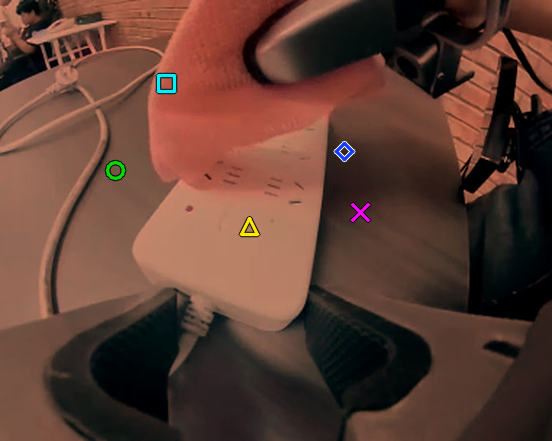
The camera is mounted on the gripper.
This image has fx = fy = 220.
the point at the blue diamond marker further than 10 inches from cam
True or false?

False

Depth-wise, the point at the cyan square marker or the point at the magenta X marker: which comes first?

It looks like the point at the cyan square marker is nearer.

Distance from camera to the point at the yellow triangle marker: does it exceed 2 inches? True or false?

True

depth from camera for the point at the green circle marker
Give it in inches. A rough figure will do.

I'd say 6 inches.

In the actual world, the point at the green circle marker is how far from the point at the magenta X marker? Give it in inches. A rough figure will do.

It's about 8 inches.

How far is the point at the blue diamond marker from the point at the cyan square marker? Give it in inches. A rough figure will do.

Just about 7 inches.

